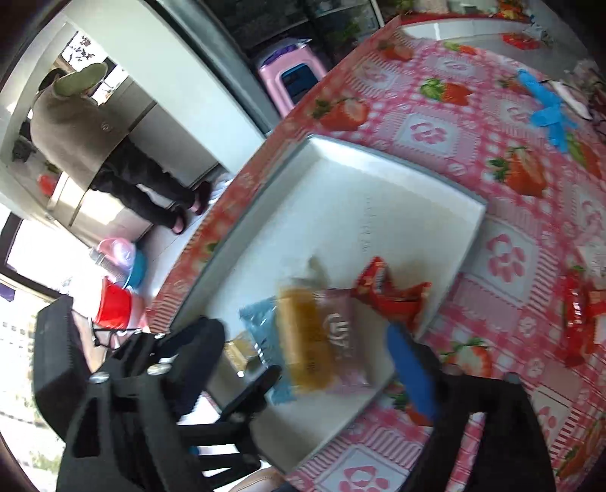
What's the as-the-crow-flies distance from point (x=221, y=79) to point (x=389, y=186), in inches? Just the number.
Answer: 40.7
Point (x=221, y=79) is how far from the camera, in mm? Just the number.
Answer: 776
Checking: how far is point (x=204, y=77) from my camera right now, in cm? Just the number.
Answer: 72.6
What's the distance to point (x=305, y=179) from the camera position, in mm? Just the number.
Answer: 268
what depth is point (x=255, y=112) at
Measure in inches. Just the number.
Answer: 39.0
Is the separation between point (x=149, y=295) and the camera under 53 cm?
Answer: No.
